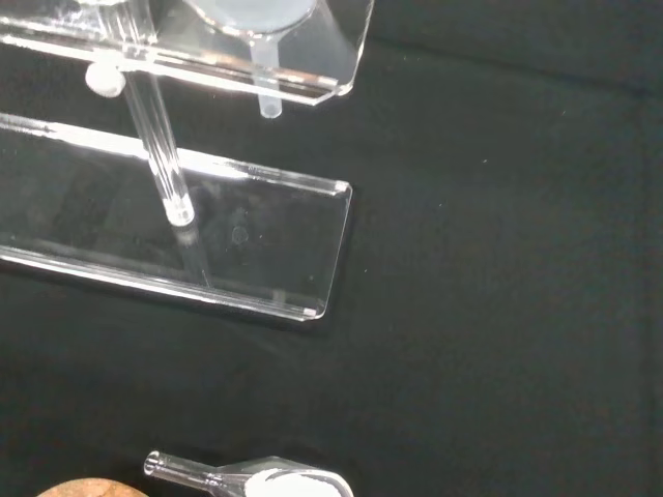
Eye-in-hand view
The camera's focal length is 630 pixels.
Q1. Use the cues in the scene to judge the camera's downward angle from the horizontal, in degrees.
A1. 61

